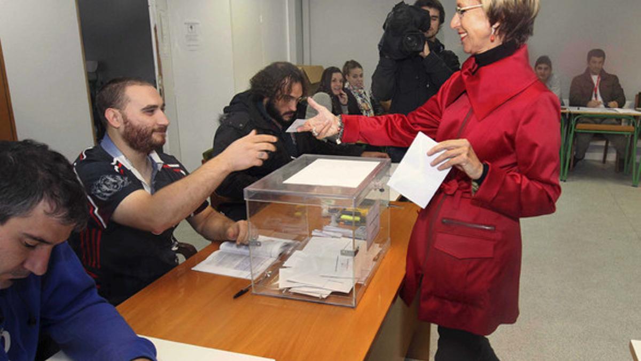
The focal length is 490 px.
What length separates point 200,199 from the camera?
153cm

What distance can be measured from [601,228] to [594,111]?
199 cm

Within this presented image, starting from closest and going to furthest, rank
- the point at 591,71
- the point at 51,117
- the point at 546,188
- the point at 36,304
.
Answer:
the point at 36,304 → the point at 546,188 → the point at 51,117 → the point at 591,71

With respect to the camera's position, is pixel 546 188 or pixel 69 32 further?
pixel 69 32

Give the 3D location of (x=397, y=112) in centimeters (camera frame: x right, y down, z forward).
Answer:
(48, -43, 308)

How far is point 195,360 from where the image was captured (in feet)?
3.52

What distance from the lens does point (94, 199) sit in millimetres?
1514

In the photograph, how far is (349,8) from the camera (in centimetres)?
746

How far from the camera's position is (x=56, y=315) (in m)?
1.12

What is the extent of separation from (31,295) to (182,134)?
4119mm

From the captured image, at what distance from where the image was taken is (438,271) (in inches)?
56.1

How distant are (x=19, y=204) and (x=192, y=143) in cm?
427

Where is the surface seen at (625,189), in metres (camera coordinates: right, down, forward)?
(3.28, 0.10, 5.27)

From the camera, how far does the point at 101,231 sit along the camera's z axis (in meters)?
1.59

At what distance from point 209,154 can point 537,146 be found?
186cm

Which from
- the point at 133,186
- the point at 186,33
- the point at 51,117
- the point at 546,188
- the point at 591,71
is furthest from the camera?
the point at 591,71

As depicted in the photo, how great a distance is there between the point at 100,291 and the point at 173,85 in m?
3.56

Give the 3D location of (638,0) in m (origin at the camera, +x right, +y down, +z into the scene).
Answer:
(4.13, -2.33, 6.34)

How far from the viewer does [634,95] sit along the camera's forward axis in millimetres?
6504

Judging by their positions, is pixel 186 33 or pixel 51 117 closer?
pixel 51 117

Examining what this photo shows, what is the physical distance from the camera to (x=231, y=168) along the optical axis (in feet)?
4.92

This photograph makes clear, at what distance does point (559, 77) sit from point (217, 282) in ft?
21.5
